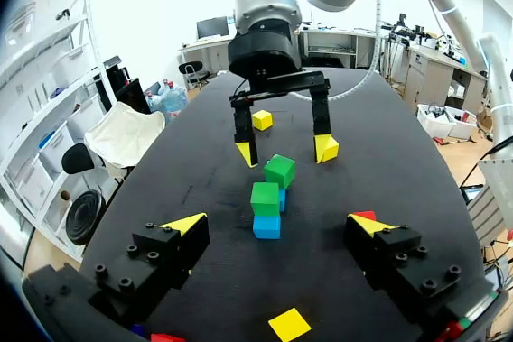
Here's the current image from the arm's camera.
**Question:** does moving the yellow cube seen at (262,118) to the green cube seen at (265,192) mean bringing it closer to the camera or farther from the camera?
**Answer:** closer

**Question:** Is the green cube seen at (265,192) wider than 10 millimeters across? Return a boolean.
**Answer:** True

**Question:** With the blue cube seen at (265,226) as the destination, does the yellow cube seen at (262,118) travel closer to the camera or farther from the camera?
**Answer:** closer

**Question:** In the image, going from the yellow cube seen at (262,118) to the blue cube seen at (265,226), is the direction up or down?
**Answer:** down

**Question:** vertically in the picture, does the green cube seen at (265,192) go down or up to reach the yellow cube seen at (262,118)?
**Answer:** up

